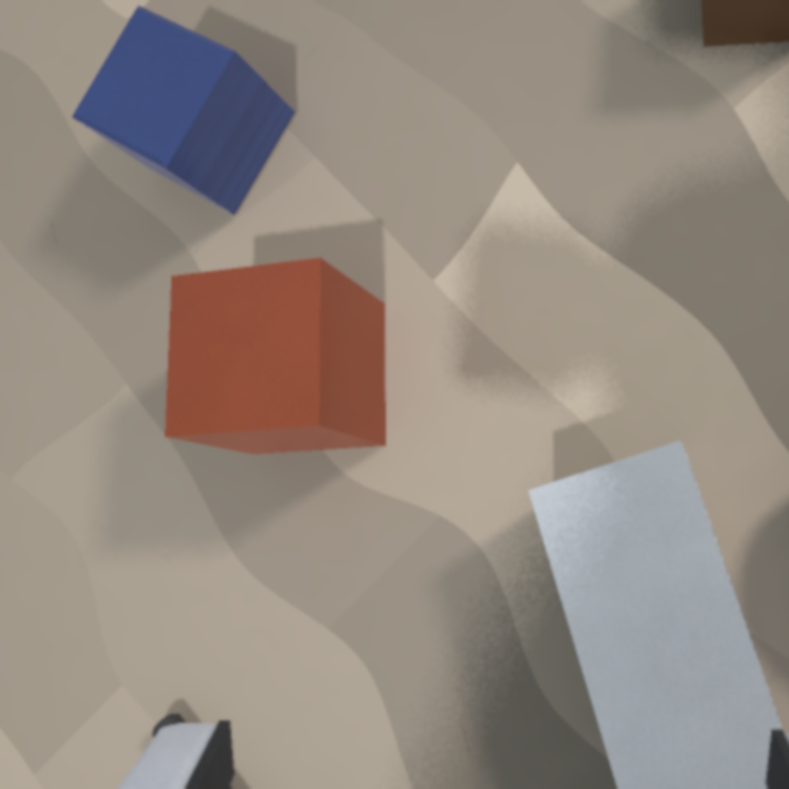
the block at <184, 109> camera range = 219 millimeters
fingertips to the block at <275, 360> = 52 millimeters to the left / 22 millimeters up / 104 millimeters forward
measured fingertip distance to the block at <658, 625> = 81 millimeters
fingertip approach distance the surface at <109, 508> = 141 millimeters
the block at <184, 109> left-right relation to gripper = left
